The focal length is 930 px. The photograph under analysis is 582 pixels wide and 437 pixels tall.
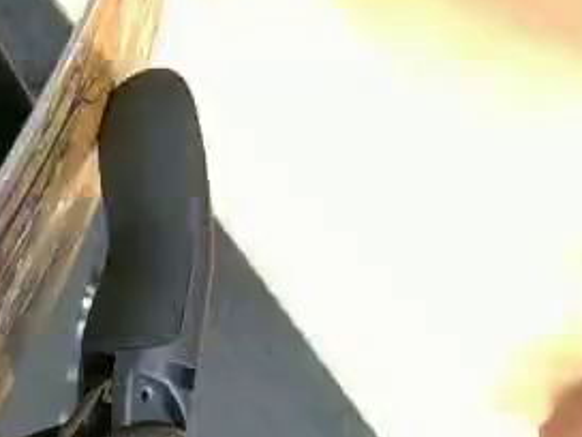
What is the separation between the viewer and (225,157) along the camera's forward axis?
0.283 metres

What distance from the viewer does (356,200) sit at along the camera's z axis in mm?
303

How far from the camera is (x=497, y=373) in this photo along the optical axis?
40.7 centimetres

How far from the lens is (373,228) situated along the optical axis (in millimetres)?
315

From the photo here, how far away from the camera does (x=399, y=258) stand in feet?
1.084

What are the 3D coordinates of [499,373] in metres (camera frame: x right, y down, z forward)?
(0.082, 0.064, 0.407)

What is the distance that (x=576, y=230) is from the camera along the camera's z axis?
1.047 ft

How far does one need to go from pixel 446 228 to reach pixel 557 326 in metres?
0.081

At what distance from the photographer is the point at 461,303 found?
0.357m

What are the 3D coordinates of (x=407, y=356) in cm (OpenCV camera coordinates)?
(4.4, 5.6, 39.2)

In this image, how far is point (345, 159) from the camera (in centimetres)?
28.5

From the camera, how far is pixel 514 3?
23.8 cm

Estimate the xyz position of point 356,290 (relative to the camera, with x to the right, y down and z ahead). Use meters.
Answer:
(0.021, 0.026, 0.348)
